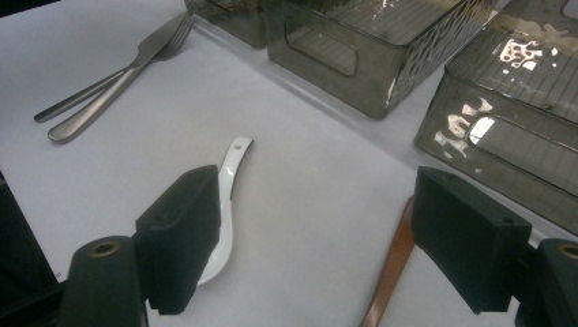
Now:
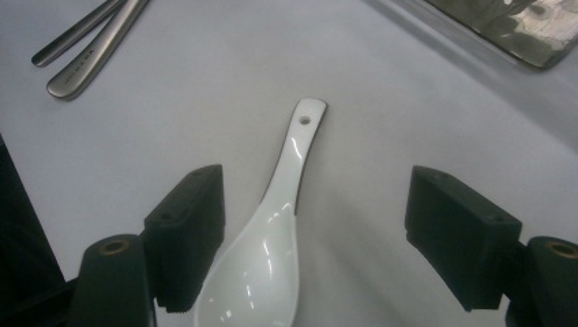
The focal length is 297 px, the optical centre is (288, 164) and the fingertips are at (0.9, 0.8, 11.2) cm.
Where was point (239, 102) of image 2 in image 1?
[193, 142]
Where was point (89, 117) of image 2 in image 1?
[79, 154]
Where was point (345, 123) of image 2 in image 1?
[264, 151]
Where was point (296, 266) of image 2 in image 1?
[231, 234]
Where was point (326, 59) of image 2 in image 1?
[253, 115]
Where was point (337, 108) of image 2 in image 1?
[259, 143]
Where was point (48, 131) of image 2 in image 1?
[43, 164]
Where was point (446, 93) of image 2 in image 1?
[327, 133]
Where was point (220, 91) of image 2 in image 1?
[180, 135]
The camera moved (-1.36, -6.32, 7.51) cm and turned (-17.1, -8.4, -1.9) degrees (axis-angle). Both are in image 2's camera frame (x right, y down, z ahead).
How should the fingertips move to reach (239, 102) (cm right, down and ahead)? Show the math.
Match in image 1: (193, 142)
Lens distortion: small
Without the rotation = (193, 142) rotated by (17.1, 8.4, 1.9) degrees = (237, 48)
Disparity in y = 48 - 102 = -54 px
Pixels from centre = 48 - 164 = -116 px
Depth = (focal length * move down - pixels from centre * move ahead) / disparity = (297 * (-6.32) - (-116) * 7.51) / (-54) = (-1877.04 - (-871.16)) / (-54) = -1005.88 / (-54) = 18.6 cm
Right of the camera = (x - centre x) * depth / focal length = (239 - 288) * 18.6 / 297 = -3.1 cm
Down from the camera = (y - centre y) * depth / focal length = (102 - 164) * 18.6 / 297 = -3.9 cm
Offset = (right, down, depth) - fingertips = (-3.1, -3.9, 18.6) - (0.9, 0.8, 11.2) = (-4.0, -4.7, 7.4) cm
Between the fingers? no
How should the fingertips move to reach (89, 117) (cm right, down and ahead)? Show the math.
Match in image 1: (79, 154)
Lens distortion: small
Without the rotation = (79, 154) rotated by (17.1, 8.4, 1.9) degrees = (131, 60)
Disparity in y = 60 - 117 = -57 px
Pixels from centre = 60 - 164 = -104 px
Depth = (focal length * move down - pixels from centre * move ahead) / disparity = (297 * (-6.32) - (-104) * 7.51) / (-57) = (-1877.04 - (-781.04)) / (-57) = -1096 / (-57) = 19.2 cm
Right of the camera ~ -13.0 cm
Down from the camera ~ -3.1 cm
Offset = (right, down, depth) - fingertips = (-13.0, -3.1, 19.2) - (0.9, 0.8, 11.2) = (-13.9, -3.9, 8.0) cm
Between the fingers? no
